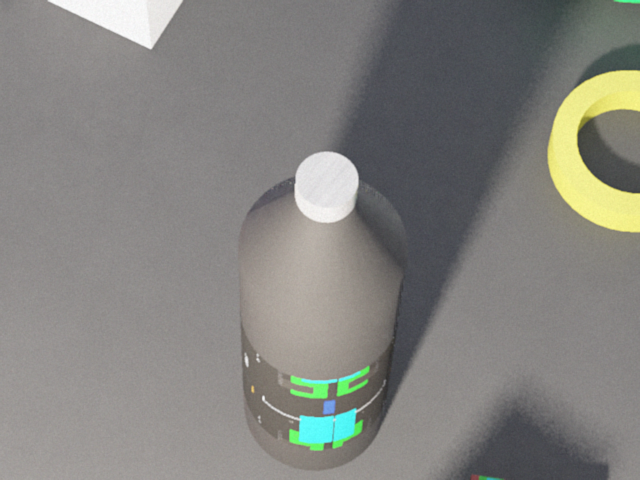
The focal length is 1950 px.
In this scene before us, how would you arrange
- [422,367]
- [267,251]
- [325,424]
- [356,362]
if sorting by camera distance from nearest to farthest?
1. [267,251]
2. [356,362]
3. [325,424]
4. [422,367]

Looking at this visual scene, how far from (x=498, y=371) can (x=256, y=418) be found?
0.542ft

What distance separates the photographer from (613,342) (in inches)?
48.75

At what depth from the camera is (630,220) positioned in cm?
125.7

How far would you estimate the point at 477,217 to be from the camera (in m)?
1.273

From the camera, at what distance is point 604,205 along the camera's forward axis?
1.252 meters

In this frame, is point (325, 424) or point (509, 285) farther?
point (509, 285)

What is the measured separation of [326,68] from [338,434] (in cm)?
28.9

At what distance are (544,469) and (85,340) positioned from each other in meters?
0.298

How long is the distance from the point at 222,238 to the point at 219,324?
0.198 feet

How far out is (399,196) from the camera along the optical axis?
4.195 ft

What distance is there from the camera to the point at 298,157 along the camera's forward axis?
128.9 centimetres

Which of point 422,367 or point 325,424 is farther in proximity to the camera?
point 422,367

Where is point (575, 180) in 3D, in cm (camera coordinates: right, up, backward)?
(16.5, 3.8, -125.9)

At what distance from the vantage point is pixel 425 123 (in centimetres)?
130.2

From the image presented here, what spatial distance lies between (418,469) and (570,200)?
0.210m

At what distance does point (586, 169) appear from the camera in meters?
1.263

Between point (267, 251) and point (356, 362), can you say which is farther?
point (356, 362)

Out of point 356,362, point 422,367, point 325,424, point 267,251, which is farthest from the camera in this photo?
point 422,367

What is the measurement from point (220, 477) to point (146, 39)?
0.309 meters

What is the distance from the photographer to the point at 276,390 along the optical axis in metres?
1.090

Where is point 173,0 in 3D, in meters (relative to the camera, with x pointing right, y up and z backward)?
(-0.099, 0.162, -1.319)

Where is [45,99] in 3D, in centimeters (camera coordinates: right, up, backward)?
(-18.4, 9.4, -130.3)
